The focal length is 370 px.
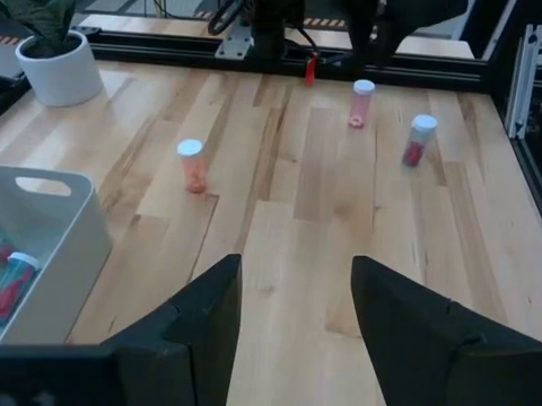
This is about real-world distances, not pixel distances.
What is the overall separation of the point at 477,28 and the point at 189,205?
1.50 m

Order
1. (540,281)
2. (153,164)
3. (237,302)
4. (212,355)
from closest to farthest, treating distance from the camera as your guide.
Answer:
(212,355) → (237,302) → (540,281) → (153,164)

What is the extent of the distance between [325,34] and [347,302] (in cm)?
52.9

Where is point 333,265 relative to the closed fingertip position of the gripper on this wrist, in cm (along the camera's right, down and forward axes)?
(5.4, 4.2, 25.6)

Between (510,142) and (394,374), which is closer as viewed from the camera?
(394,374)

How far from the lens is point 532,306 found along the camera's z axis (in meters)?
0.34

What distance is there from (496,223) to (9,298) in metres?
0.49

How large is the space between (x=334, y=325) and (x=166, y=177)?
261mm

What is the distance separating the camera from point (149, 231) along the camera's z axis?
0.39m

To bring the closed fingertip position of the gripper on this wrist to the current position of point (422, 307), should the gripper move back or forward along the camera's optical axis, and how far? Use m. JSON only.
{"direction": "back", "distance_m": 0.038}

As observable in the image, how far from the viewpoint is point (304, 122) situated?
520 millimetres

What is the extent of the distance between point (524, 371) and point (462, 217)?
1.330ft

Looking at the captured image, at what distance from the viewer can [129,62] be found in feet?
2.06

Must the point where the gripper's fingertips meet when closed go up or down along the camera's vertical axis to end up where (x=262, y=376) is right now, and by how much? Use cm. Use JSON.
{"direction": "down", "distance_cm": 12.2}

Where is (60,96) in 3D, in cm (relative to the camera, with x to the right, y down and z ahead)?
(-30.9, -15.7, 53.0)

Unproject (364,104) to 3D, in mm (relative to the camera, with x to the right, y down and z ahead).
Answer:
(124, -131, 488)

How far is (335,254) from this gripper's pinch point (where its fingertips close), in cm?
27.3

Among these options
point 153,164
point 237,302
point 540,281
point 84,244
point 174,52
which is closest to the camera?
point 237,302

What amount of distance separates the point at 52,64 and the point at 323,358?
0.51 meters

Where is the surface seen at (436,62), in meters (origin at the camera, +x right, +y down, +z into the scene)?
(0.267, -0.227, 0.593)

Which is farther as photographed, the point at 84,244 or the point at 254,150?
the point at 254,150

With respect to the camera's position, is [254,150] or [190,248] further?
[254,150]

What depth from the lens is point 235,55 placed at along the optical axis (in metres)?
0.60

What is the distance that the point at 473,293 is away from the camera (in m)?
0.35

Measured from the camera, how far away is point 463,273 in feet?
1.19

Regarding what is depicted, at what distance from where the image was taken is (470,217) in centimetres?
40.8

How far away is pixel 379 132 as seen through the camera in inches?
19.91
